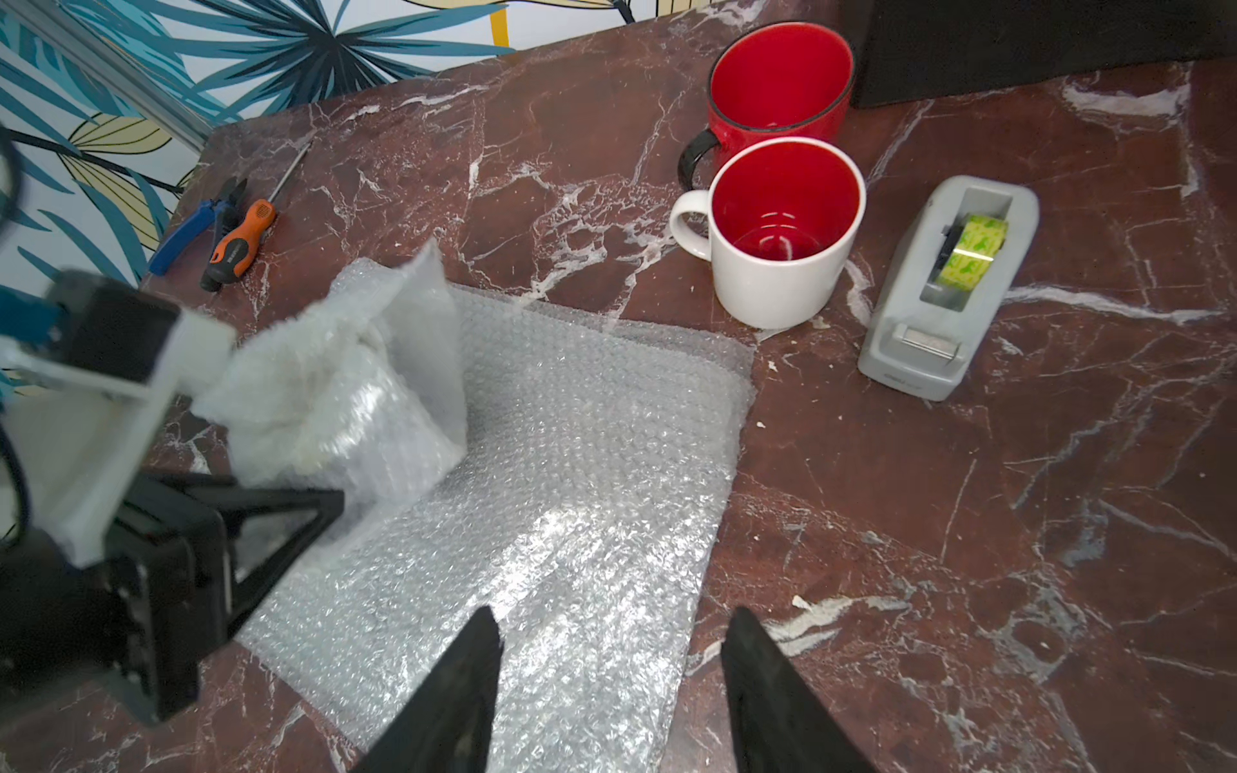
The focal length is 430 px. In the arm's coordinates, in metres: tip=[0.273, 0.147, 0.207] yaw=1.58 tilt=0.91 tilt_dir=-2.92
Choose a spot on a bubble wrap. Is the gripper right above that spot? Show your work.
Bubble wrap: pixel (564, 529)
Going straight down, the gripper lands at: (690, 602)
Offset right in the image: about -0.084 m
Offset up in the image: about 0.041 m
Image right, in the arm's axes = (cos(yaw), sin(yaw)) = (cos(1.58), sin(1.58)) = (-0.009, 1.000)
Image up, in the arm's axes = (-sin(yaw), cos(yaw)) = (-1.000, -0.009)
Move = offset right * image right + offset up * image up = -0.084 * (-0.009, 1.000) + 0.041 * (-1.000, -0.009) = (-0.040, -0.084) m
Target = tip + move = (0.273, 0.147) + (-0.040, -0.084) = (0.233, 0.063) m
Distance to move = sqrt((-0.040)^2 + (-0.084)^2) = 0.093 m
Lined up (within 0.02 m)? 0.093 >= 0.02, so no
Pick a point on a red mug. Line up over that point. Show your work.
Red mug: pixel (783, 73)
Going straight down, the gripper lands at: (690, 602)
Offset right in the image: about 0.093 m
Offset up in the image: about 0.319 m
Image right, in the arm's axes = (cos(yaw), sin(yaw)) = (cos(1.58), sin(1.58)) = (-0.009, 1.000)
Image up, in the arm's axes = (-sin(yaw), cos(yaw)) = (-1.000, -0.009)
Move = offset right * image right + offset up * image up = 0.093 * (-0.009, 1.000) + 0.319 * (-1.000, -0.009) = (-0.320, 0.090) m
Target = tip + move = (0.273, 0.147) + (-0.320, 0.090) = (-0.047, 0.237) m
Distance to move = sqrt((-0.320)^2 + 0.090^2) = 0.332 m
Lined up to begin with (within 0.02 m)? 0.332 >= 0.02, so no
